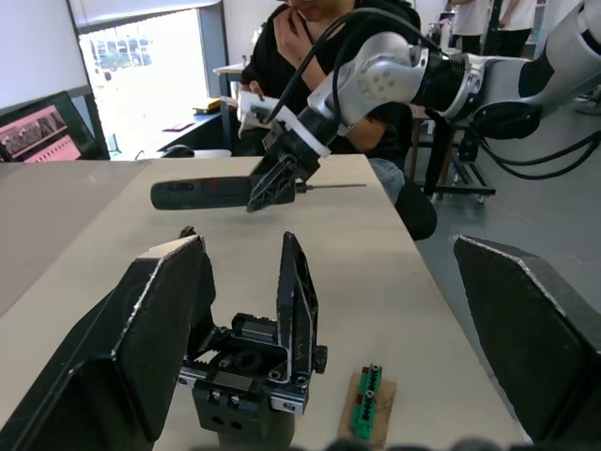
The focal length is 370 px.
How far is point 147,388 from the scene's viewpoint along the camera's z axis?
0.066 metres

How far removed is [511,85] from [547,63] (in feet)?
0.114

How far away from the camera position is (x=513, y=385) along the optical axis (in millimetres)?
75

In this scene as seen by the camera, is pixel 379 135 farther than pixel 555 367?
Yes

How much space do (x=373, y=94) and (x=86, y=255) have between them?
0.342m

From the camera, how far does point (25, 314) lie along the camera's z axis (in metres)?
0.316

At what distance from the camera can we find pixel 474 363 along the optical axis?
0.862ft

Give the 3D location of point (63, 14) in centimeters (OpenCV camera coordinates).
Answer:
(-73.2, -64.3, 114.3)

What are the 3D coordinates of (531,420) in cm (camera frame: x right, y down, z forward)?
(4.4, 3.8, 7.0)

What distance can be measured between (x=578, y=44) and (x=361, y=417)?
310 millimetres

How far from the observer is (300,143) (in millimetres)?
394

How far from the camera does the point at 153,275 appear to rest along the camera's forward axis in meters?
0.071

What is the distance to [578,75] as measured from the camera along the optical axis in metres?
0.290

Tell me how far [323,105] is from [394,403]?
0.932 feet

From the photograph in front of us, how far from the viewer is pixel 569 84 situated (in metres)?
0.299

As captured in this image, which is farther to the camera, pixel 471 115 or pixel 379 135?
pixel 379 135

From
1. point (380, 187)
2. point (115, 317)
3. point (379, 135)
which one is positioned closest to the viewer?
point (115, 317)

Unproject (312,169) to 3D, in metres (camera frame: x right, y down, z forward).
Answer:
(0.014, -0.057, 0.406)

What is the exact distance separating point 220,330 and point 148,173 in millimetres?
465

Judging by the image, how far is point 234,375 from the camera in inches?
7.33

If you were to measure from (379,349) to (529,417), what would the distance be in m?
0.214

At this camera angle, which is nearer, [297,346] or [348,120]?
[297,346]

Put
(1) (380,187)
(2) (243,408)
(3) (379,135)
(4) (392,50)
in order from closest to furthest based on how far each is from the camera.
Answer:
1. (2) (243,408)
2. (4) (392,50)
3. (1) (380,187)
4. (3) (379,135)
